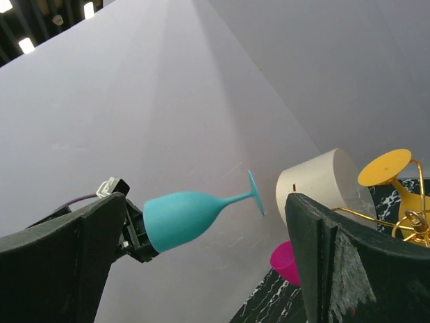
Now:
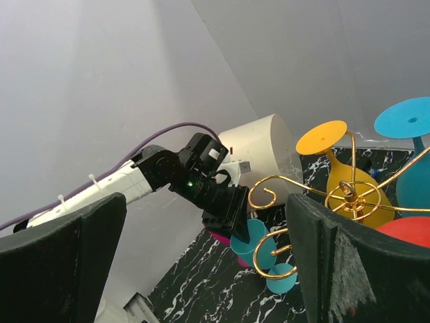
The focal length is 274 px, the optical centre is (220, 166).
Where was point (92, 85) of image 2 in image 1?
[166, 136]
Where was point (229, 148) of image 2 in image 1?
[292, 185]
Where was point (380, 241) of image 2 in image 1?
on the gripper
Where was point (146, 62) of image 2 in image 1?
[210, 112]
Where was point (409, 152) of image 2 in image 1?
out of view
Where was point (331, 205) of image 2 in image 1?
[399, 235]
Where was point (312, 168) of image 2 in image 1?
[386, 202]
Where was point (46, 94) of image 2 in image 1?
[130, 146]
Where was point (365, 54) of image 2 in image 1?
out of view
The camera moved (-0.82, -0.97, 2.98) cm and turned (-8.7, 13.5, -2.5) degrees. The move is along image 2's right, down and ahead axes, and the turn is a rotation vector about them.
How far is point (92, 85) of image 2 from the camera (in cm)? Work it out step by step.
Match in image 1: (166, 136)
Lens distortion: small
Without the rotation = (166, 136) rotated by (8.7, -13.5, 2.5) degrees = (94, 84)
Disparity in x = 94 - 92 = 2 px, too small to triangulate
Depth by eye: about 71.0 cm
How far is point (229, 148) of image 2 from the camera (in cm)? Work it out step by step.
Match in image 1: (292, 185)
Lens distortion: small
Without the rotation = (292, 185) rotated by (8.7, -13.5, 2.5) degrees = (226, 145)
Disparity in x = 226 - 229 = -3 px, too small to triangulate
Depth by eye: about 70.2 cm
